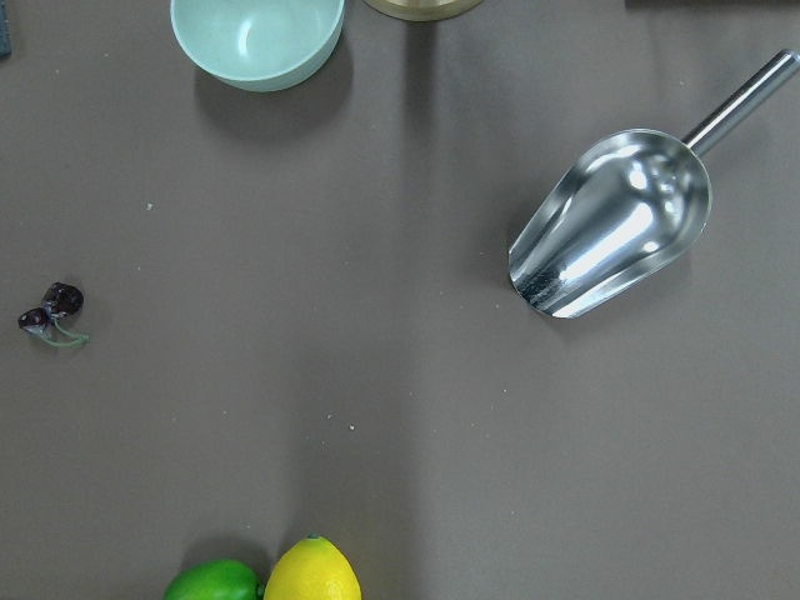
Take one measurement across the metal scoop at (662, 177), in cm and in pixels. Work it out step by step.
Real size: about 8.7 cm
Edge pixels: (618, 132), (705, 220)
Size in pixels = sqrt((705 - 618)^2 + (220 - 132)^2) = 124 px
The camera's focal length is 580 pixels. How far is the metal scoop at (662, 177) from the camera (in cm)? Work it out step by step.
Distance = focal length * real size / size in pixels = 580 * 8.7 / 124 = 40.7 cm
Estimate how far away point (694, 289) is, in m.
0.43
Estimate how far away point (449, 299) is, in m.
0.45
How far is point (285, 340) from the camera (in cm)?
45.5
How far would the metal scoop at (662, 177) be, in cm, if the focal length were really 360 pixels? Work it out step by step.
Distance = focal length * real size / size in pixels = 360 * 8.7 / 124 = 25.3 cm
